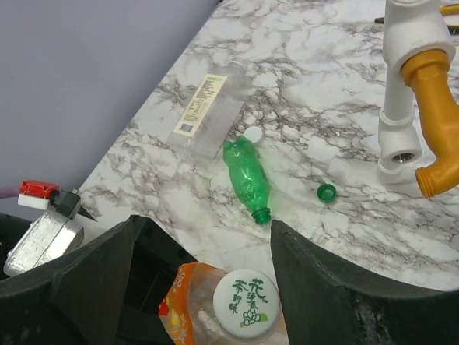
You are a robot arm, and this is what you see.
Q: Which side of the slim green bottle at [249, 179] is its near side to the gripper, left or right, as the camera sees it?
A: left
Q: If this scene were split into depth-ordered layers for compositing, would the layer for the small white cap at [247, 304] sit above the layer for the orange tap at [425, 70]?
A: yes
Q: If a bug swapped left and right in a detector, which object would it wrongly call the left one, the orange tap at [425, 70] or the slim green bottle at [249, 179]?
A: the orange tap
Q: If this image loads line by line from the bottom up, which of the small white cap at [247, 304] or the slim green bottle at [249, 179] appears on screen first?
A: the small white cap
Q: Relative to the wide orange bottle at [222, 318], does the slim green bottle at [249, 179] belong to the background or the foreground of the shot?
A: the background
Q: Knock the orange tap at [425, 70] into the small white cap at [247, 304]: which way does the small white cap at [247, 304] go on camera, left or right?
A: left
